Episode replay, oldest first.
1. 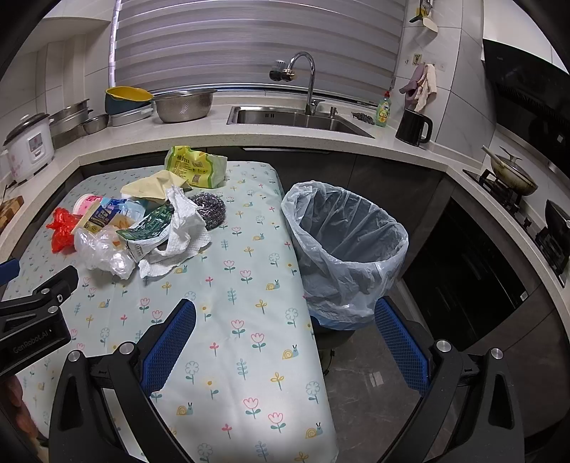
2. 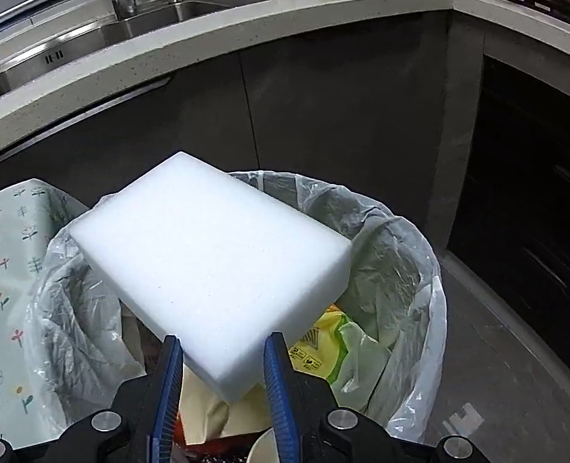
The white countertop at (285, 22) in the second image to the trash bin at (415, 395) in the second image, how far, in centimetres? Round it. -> Close to 52 cm.
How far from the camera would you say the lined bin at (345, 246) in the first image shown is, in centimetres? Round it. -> Approximately 57 cm.
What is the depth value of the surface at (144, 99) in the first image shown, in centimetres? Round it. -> That's 77 cm.
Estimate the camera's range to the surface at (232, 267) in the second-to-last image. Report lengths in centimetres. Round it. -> The depth is 31 cm.
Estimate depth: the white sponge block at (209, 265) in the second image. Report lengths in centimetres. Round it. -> It's about 13 cm away.
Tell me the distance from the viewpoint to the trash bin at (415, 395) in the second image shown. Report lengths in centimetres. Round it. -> That's 16 cm.
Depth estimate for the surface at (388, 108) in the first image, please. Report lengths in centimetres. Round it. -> Roughly 97 cm from the viewpoint.
